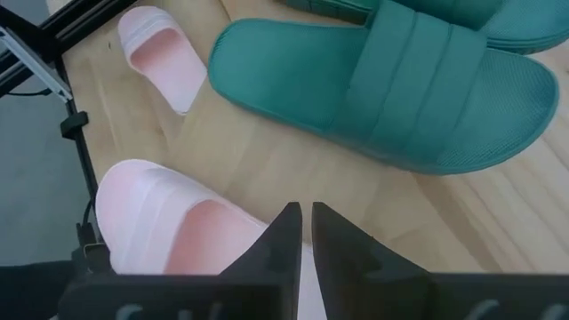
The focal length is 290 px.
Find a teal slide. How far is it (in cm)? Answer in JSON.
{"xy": [400, 81], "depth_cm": 18.3}
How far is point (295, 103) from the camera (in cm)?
23.0
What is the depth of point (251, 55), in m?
0.25
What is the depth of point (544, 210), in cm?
31.9
